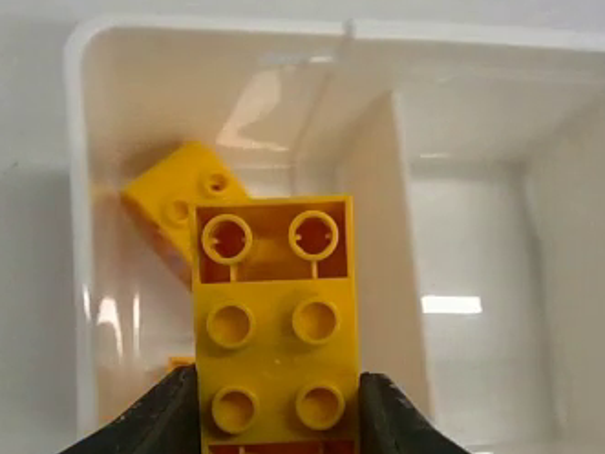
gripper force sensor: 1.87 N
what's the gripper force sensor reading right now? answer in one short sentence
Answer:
the gripper force sensor reads 1.87 N.
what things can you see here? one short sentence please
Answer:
there are some yellow toy bricks, a white bin with a divider, and dark gripper fingers.
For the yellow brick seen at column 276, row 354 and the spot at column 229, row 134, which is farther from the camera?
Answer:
spot at column 229, row 134
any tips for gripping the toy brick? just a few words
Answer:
grip it firmly by its sides
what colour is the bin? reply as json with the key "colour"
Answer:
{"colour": "white"}
